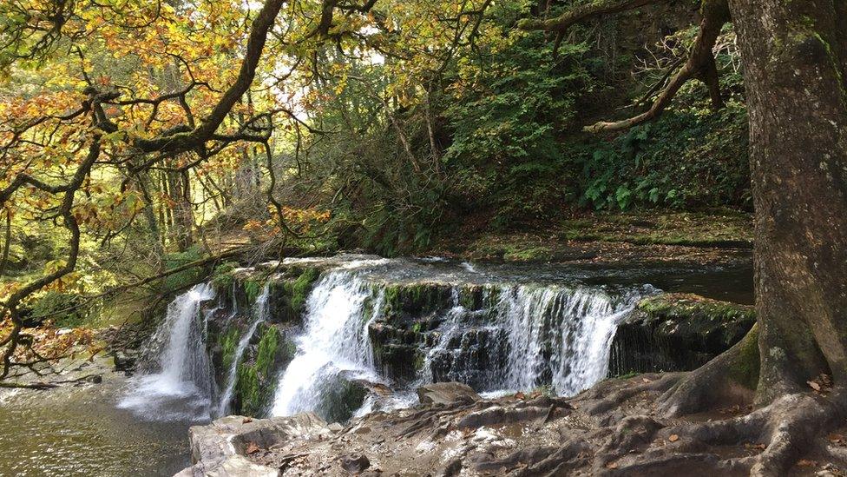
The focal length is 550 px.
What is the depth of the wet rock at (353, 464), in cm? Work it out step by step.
Opposite edges: (340, 464), (370, 464)
True size ≈ 26.0 cm
Apparent size = 370 − 340 = 30 px
Distance = focal length × true size ÷ apparent size = 550 × 26.0 ÷ 30 = 476.7 cm
